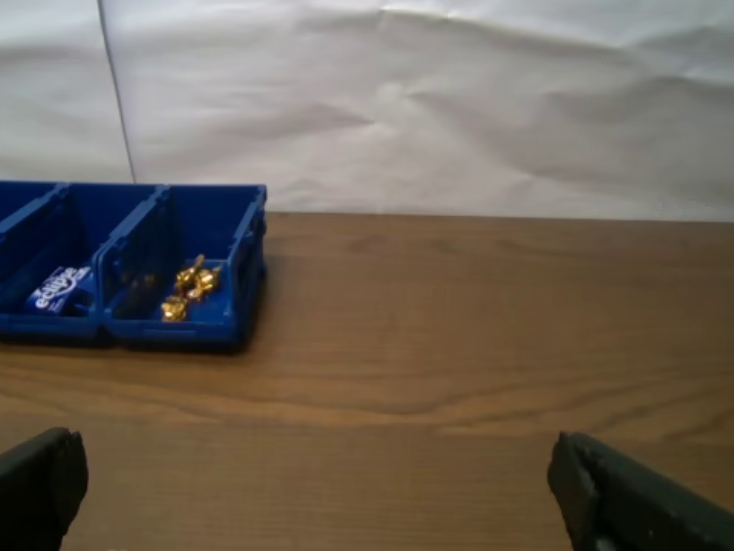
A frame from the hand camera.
the point at (431, 415) camera range = 32 cm
the point at (607, 72) camera depth = 52 cm
the point at (329, 250) z distance from camera = 52 cm
depth gap the point at (213, 94) vs the point at (461, 395) = 19 cm
